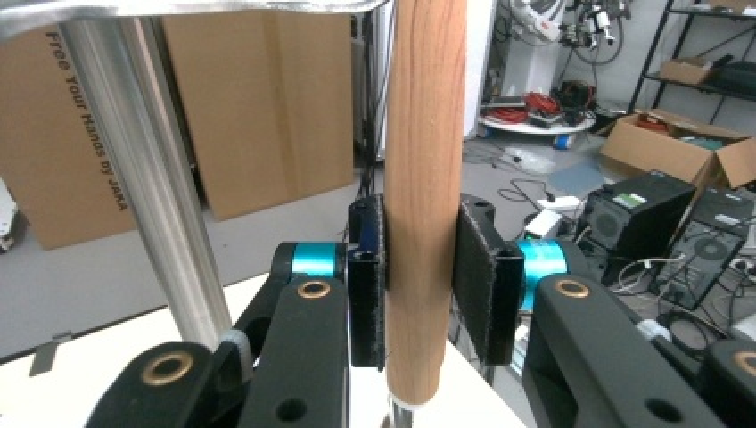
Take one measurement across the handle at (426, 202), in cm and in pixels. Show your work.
True span ≈ 1.8 cm
Endpoints: (385, 201), (458, 204)
Apparent span = √((458 - 385)² + (204 - 201)²) = 73 px
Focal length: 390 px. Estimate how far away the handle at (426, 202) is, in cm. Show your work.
Distance = focal length × true span / apparent span = 390 × 1.8 / 73 = 9.6 cm
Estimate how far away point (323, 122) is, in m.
1.798
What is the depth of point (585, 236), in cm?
145.8
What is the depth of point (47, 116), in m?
1.349
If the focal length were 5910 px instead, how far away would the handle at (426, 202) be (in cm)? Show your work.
Distance = focal length × true span / apparent span = 5910 × 1.8 / 73 = 145.7 cm
